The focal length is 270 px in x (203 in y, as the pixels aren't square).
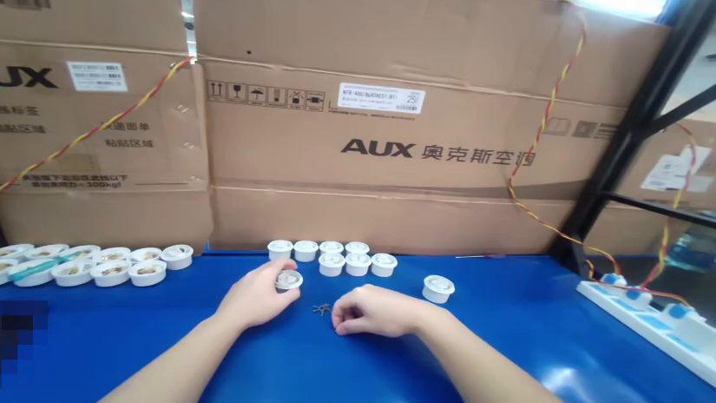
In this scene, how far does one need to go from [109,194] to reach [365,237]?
47.8 cm

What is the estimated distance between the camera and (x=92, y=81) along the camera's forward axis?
349mm

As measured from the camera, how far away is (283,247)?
54.7cm

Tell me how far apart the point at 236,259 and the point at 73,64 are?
1.588ft

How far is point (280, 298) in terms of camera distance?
388 mm

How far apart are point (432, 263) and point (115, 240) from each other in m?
0.65

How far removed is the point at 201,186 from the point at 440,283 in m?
0.47

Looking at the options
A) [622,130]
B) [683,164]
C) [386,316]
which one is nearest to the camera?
[386,316]

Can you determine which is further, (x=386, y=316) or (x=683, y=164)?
(x=683, y=164)

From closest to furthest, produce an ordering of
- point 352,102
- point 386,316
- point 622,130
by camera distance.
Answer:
point 386,316 → point 352,102 → point 622,130

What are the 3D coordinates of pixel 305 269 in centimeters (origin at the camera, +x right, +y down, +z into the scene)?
(-10.3, 16.9, 53.5)

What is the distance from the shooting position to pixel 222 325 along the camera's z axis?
0.33 m

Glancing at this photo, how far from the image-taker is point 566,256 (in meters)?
0.69

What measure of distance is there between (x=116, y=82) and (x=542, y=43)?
66.2cm

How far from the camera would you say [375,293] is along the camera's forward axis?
0.38 metres

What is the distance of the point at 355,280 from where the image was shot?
0.54 meters

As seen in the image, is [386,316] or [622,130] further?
[622,130]

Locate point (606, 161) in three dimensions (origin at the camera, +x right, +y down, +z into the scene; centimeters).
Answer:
(51.6, -11.4, 60.5)

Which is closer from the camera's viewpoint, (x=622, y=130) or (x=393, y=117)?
(x=393, y=117)

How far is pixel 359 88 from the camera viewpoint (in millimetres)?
427

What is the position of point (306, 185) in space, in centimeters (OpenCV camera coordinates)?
(-10.2, -4.2, 52.5)

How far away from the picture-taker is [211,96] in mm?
403

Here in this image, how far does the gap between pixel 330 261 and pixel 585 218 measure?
1.930 ft
